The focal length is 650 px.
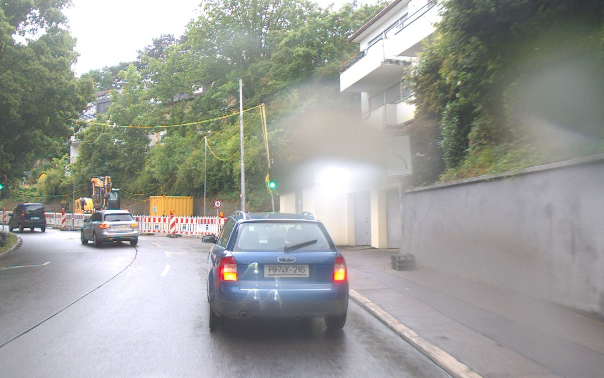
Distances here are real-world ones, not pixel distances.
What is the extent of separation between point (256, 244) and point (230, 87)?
136ft

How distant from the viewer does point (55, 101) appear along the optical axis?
22998mm

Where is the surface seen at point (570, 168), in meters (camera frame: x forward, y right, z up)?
(9.02, 3.64, 0.26)

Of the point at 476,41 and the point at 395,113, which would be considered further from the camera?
the point at 395,113

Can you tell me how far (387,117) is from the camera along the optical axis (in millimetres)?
28600

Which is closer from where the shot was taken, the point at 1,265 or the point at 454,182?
the point at 454,182

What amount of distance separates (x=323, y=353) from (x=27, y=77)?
1654cm

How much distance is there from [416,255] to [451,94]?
381 centimetres

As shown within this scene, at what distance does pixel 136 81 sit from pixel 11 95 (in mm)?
34738

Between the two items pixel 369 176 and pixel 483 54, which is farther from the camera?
pixel 369 176

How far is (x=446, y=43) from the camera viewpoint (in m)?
11.9

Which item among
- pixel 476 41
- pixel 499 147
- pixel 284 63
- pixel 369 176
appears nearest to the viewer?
pixel 476 41

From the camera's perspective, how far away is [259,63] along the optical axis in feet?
150

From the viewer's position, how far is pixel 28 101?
21.3 metres

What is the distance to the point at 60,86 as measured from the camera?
21137 mm

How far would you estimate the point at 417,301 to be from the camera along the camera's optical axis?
10.0 m

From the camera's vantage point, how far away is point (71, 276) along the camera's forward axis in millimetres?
15215

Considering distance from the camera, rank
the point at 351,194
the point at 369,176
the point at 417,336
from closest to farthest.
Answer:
the point at 417,336, the point at 369,176, the point at 351,194

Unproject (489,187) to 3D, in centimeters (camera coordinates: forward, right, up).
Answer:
(1164, 330, 2)

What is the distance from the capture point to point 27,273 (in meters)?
16.9

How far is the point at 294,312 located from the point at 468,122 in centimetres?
921

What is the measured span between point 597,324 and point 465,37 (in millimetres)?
5649

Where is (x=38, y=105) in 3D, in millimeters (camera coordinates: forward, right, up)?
(21684, -8877, 2699)
